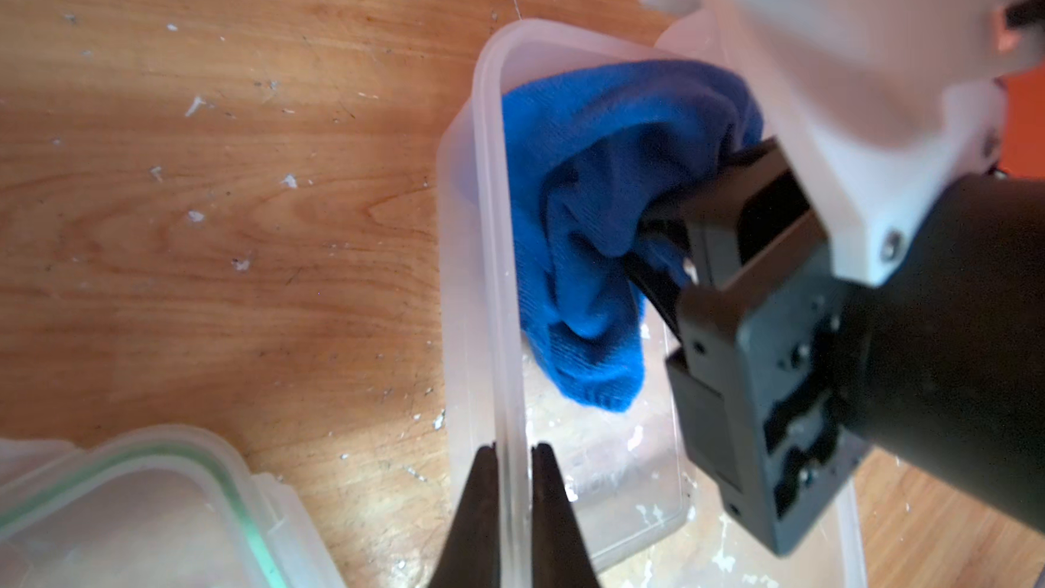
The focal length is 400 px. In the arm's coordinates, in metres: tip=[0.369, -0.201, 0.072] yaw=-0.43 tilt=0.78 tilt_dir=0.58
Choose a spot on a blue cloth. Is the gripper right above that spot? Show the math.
Blue cloth: at (589, 204)
Going straight down, the gripper lands at: (443, 415)
Offset right in the picture ≈ 0.033 m
Offset up in the picture ≈ 0.066 m
Picture right, in the arm's axes = (cos(yaw), sin(yaw)) = (cos(-0.43), sin(-0.43)) = (0.909, -0.417)
Picture up, in the arm's axes = (-sin(yaw), cos(yaw)) = (0.417, 0.909)
Move = offset right * picture right + offset up * picture up = 0.033 * (0.909, -0.417) + 0.066 * (0.417, 0.909) = (0.058, 0.046) m
Target = tip + move = (0.369, -0.201) + (0.058, 0.046) = (0.427, -0.155) m
Distance to move = sqrt(0.058^2 + 0.046^2) = 0.074 m
Lined up (within 0.02 m)? 0.074 >= 0.02, so no
